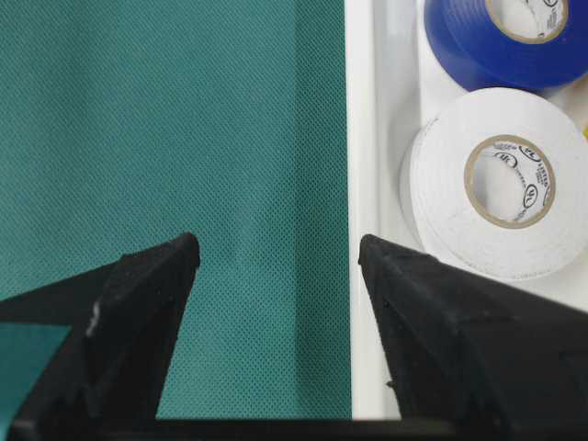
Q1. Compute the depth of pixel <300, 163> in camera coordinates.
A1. 24.0 centimetres

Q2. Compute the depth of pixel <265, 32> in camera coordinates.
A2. 24.8 centimetres

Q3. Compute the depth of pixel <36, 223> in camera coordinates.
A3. 22.1 centimetres

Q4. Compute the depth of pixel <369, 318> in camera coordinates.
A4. 19.5 centimetres

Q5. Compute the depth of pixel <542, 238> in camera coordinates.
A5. 22.6 centimetres

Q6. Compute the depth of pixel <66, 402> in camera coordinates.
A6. 8.1 centimetres

